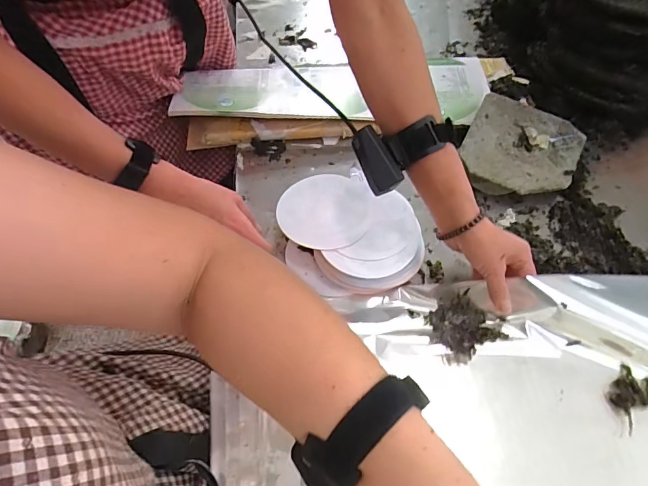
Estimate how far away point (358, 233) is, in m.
0.506
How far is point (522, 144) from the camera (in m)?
0.561
